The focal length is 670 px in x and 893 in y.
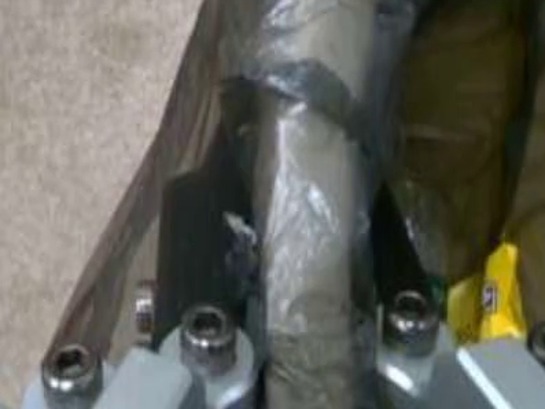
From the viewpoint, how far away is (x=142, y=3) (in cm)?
65.5

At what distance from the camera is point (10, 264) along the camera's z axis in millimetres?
532

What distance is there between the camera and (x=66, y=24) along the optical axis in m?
0.641

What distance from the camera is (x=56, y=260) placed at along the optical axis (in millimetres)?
534

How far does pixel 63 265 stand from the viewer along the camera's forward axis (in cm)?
53.2

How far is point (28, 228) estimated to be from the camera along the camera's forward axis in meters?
0.546

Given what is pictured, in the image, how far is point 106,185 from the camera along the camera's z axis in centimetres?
56.6
